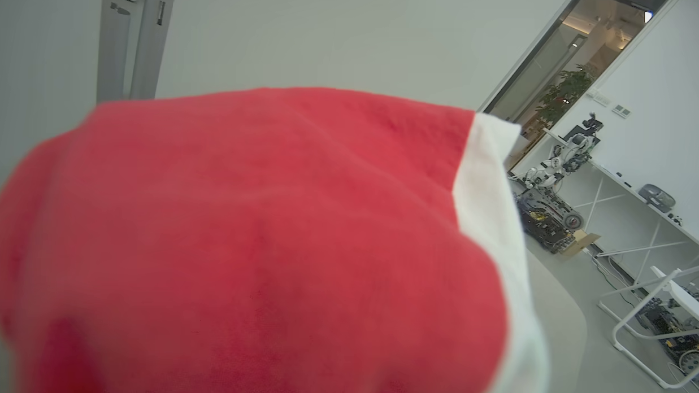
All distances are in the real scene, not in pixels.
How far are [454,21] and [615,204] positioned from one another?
320.9cm

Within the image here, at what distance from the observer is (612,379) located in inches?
48.78

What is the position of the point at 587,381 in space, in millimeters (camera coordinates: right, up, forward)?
(1061, -826, 1162)

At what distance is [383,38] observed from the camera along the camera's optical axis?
0.563 metres

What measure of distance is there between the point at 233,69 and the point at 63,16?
221mm

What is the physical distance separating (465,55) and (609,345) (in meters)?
1.810

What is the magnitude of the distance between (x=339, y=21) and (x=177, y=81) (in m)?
0.300

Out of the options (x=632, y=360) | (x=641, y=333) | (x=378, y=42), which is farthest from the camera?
(x=641, y=333)

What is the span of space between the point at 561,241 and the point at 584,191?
1.417 meters

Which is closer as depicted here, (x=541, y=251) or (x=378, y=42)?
(x=378, y=42)

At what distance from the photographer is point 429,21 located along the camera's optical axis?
23.06 inches

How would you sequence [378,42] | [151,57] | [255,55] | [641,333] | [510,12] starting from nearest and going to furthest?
[151,57] → [255,55] → [378,42] → [510,12] → [641,333]

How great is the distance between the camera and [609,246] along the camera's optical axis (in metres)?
2.635

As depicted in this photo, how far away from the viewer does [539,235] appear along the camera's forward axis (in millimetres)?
1964

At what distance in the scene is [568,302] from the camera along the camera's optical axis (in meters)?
0.641

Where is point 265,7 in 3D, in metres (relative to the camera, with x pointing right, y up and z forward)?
(-0.133, 0.300, 0.429)

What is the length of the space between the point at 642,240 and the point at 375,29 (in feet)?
11.224

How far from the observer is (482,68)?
0.781 meters

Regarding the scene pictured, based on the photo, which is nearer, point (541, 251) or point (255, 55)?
point (255, 55)

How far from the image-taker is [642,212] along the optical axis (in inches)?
98.78

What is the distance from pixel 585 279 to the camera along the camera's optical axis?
201.6 centimetres

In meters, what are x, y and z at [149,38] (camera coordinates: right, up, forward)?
(-0.292, 0.231, 0.393)

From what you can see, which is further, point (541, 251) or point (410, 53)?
point (541, 251)
